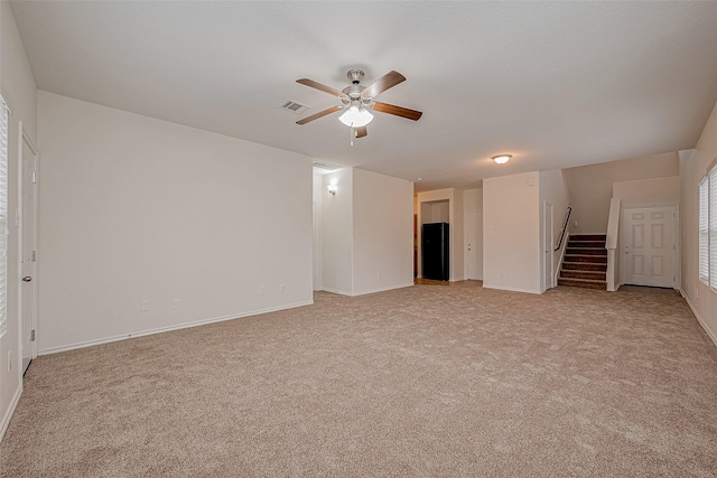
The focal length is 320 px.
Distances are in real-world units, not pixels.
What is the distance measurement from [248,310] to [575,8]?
190 inches

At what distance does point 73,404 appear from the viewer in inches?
89.4

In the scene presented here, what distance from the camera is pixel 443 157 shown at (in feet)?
18.6

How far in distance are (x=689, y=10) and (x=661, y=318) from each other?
425 cm

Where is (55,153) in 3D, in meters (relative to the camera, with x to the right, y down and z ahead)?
(-3.12, -0.88, 3.32)

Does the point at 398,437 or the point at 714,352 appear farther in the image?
the point at 714,352

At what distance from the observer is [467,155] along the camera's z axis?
5.53m

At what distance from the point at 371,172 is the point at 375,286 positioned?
8.07 feet

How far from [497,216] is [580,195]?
383cm

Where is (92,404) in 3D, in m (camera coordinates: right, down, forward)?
(-1.88, 1.17, 2.27)

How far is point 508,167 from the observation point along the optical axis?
6.43 m

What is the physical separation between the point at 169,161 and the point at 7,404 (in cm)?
287

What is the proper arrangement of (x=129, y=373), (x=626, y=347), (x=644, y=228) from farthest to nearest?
(x=644, y=228), (x=626, y=347), (x=129, y=373)

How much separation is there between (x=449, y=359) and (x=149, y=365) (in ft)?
9.15

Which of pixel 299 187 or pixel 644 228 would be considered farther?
pixel 644 228

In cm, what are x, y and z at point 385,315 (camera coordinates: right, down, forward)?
(41, 115, 487)

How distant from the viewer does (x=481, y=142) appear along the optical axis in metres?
4.85

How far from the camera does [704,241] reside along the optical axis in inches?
164

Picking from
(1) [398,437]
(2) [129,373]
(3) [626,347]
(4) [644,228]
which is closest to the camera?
(1) [398,437]

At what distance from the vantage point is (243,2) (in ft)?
6.61

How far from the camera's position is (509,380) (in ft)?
8.61

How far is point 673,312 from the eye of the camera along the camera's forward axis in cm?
491

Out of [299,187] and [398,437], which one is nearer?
[398,437]
